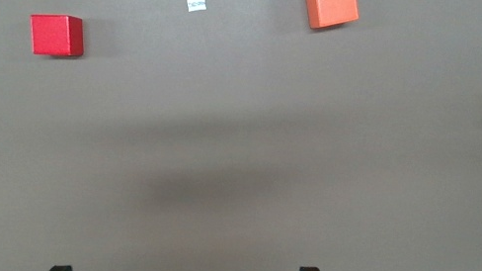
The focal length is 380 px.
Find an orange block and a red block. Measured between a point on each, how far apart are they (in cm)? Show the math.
Orange block: pixel (332, 2), depth ≈ 46.8 cm
Red block: pixel (55, 33), depth ≈ 47.7 cm
Offset in the image plane ≈ 34.5 cm
Depth offset = 47.7 - 46.8 = 0.9 cm
Distance = √(offset in the image plane² + depth offset²) = √(34.5² + 0.9²) = 34.5 cm
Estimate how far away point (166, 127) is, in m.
0.550
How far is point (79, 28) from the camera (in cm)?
50.8
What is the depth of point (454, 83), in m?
0.538
